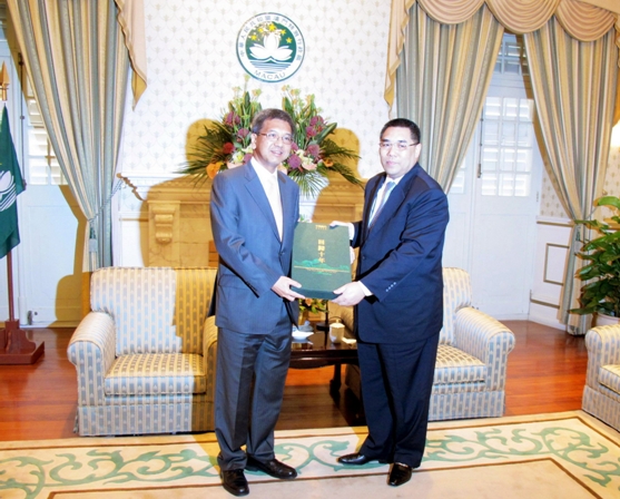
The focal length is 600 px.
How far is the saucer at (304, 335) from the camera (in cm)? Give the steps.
Endpoints: (292, 332), (313, 334)
Physical size ≈ 12.7 cm
Apparent size = √((313 − 292)² + (334 − 332)²) = 21 px
Depth = focal length × physical size ÷ apparent size = 600 × 12.7 ÷ 21 = 362.9 cm
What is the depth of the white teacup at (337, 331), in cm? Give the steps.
Endpoints: (337, 322), (336, 342)
Physical size ≈ 11.9 cm
Apparent size = √((337 − 336)² + (342 − 322)²) = 20 px
Depth = focal length × physical size ÷ apparent size = 600 × 11.9 ÷ 20 = 357.0 cm
